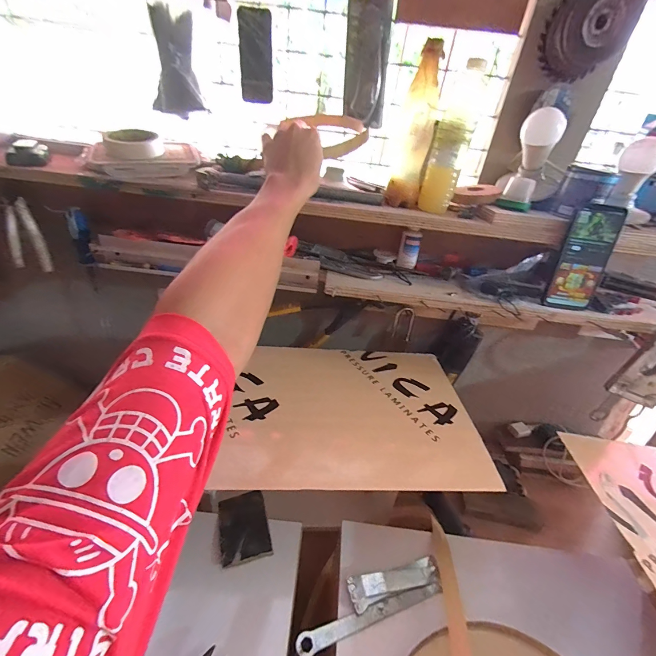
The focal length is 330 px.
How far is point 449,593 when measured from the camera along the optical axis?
0.426 metres

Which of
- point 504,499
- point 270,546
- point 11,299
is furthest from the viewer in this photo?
point 11,299

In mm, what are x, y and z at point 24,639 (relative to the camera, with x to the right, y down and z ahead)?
(-117, 120, 126)

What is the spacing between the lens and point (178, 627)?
39.6 centimetres

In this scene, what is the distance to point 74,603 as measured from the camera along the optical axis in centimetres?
14.0

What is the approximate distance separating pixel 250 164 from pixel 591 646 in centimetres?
87.8

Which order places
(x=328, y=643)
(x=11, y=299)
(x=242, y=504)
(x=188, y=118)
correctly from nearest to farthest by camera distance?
1. (x=328, y=643)
2. (x=242, y=504)
3. (x=188, y=118)
4. (x=11, y=299)

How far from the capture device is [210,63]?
591 millimetres

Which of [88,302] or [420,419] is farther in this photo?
[88,302]

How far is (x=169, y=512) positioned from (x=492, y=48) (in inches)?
31.45

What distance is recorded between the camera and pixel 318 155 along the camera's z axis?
1.494ft

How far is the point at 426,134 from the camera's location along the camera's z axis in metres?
0.509

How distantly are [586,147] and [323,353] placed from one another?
27.02 inches

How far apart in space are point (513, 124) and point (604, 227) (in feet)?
0.847

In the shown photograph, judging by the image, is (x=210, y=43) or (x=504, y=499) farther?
(x=504, y=499)

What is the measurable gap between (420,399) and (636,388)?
1.286ft

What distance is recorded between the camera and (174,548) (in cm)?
20.0

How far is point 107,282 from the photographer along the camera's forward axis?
2.955ft

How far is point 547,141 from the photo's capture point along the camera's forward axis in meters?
0.514

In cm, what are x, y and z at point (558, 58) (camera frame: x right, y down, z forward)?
(37.4, -43.8, 52.9)

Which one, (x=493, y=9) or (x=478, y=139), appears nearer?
(x=493, y=9)

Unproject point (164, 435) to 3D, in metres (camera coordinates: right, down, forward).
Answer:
(-0.093, 0.061, 0.184)

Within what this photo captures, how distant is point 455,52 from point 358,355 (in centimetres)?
57.1
